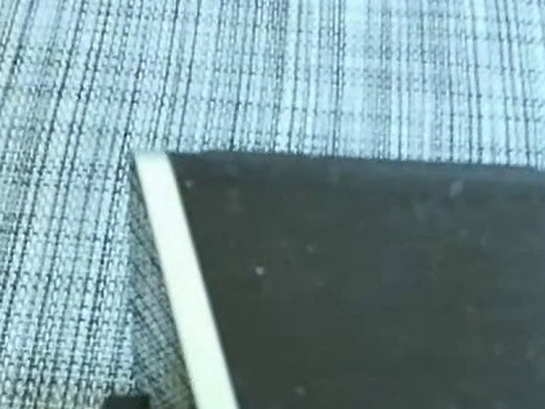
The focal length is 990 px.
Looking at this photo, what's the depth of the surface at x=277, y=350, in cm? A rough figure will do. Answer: Looks like 14 centimetres.
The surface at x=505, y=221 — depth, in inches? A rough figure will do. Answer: Depth: 6 inches.
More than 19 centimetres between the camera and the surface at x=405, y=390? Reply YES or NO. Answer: NO
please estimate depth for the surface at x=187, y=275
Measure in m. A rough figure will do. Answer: It's about 0.15 metres away.
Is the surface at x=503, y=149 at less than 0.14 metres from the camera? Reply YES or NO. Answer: NO
